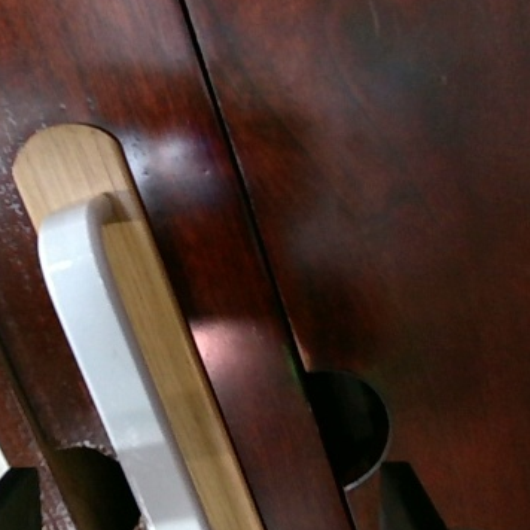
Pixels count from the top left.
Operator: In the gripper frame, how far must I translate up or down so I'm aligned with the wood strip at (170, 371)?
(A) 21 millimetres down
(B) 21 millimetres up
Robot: B
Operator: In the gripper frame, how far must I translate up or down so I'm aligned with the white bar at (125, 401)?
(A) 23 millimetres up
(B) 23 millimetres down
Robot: A
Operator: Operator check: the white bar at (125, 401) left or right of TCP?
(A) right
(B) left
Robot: B
